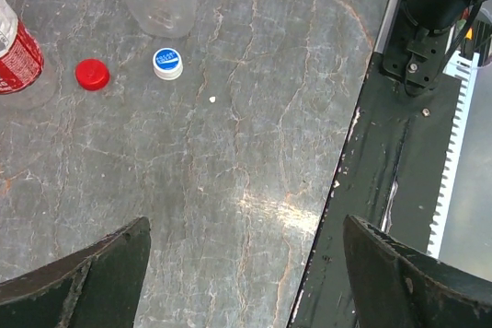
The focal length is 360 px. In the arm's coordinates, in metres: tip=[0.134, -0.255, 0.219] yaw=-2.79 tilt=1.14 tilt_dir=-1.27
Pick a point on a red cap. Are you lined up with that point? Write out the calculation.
Red cap: at (93, 76)
Where the gripper would land, going straight down: (228, 258)
Error right in the picture ≈ -0.139 m
Error up in the picture ≈ 0.178 m
Picture right, in the arm's axes = (cos(yaw), sin(yaw)) = (cos(-2.79), sin(-2.79)) = (-0.939, -0.344)
Picture up, in the arm's axes = (-sin(yaw), cos(yaw)) = (0.344, -0.939)
Move = error right × picture right + error up × picture up = -0.139 × (-0.939, -0.344) + 0.178 × (0.344, -0.939) = (0.192, -0.119) m
Target = tip + move = (0.134, -0.255) + (0.192, -0.119) = (0.326, -0.374) m
Distance to move = √(0.192² + (-0.119)²) = 0.226 m
Lined up (within 0.02 m)? 0.226 ≥ 0.02, so no
